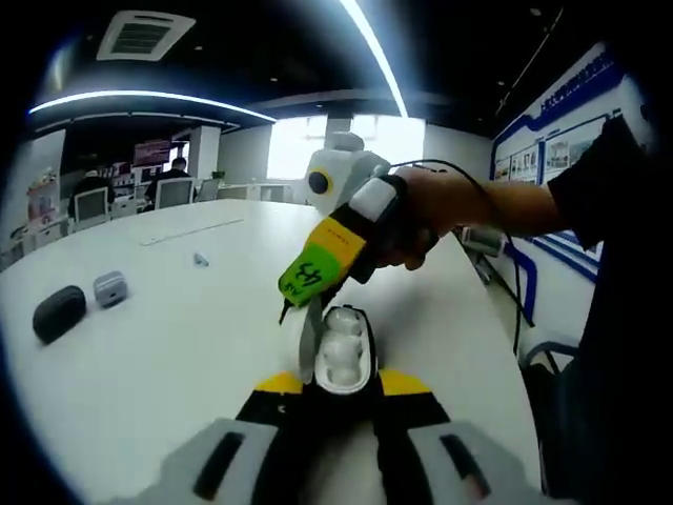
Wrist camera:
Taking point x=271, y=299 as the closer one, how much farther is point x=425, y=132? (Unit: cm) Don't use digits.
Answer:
three hundred sixty-six centimetres
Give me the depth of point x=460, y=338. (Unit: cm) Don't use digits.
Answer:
eighteen centimetres
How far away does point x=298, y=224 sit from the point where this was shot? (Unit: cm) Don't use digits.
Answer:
fifty-four centimetres
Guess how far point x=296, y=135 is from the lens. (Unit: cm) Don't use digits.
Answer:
four hundred seventy-six centimetres
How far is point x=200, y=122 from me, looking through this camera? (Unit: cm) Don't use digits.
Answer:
four hundred twelve centimetres
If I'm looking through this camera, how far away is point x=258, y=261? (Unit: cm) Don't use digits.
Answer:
twenty-nine centimetres
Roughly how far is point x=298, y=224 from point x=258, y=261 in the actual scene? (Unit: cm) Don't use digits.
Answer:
twenty-seven centimetres
